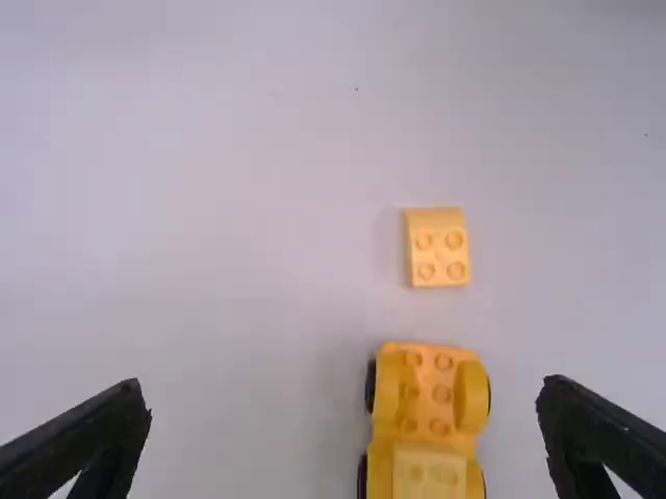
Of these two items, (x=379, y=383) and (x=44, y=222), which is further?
(x=44, y=222)

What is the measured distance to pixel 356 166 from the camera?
0.825ft

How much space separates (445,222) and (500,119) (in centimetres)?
8.8

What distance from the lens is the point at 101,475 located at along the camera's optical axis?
81 mm

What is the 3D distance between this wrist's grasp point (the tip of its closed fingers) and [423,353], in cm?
12.4

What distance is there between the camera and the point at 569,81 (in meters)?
0.265

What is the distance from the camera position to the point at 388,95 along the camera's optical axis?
0.261 metres

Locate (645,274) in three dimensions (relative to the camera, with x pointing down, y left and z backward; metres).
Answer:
(0.013, -0.182, -0.240)

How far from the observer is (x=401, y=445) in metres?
0.191

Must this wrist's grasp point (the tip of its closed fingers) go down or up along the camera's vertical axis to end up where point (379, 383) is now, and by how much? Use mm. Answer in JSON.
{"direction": "down", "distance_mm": 29}

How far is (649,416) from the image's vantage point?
0.738ft

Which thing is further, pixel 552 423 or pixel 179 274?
pixel 179 274

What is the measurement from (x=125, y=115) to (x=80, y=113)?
1.13 inches

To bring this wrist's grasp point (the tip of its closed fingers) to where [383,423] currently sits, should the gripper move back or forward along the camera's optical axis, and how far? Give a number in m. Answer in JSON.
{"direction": "forward", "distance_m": 0.106}

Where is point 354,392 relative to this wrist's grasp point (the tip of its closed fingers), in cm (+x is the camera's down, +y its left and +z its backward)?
(4.3, -0.6, -13.1)

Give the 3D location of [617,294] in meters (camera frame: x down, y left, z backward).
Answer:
(0.024, -0.163, -0.238)

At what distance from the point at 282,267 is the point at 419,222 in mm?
83

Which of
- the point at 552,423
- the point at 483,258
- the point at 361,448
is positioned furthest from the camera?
the point at 483,258

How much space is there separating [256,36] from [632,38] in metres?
0.252

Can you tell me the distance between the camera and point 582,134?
25.7 centimetres

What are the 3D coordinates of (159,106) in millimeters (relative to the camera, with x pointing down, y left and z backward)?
(-94, 116, -258)

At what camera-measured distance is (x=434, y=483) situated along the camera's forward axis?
18.1cm

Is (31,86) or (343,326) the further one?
(31,86)

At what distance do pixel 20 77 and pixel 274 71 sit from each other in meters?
0.164

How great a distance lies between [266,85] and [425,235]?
0.141 metres

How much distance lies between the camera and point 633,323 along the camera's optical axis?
23.5 cm

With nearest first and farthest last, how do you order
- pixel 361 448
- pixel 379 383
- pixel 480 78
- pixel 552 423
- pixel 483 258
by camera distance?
pixel 552 423 < pixel 379 383 < pixel 361 448 < pixel 483 258 < pixel 480 78
